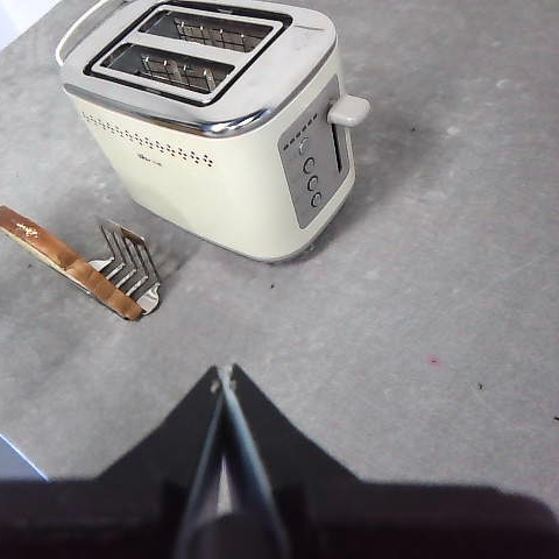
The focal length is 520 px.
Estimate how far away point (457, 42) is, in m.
0.621
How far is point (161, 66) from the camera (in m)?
0.467
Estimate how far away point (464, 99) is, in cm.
56.5
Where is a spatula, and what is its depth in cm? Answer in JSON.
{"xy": [128, 274], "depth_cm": 55.8}
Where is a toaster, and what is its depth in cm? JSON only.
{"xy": [216, 151], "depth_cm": 39.3}
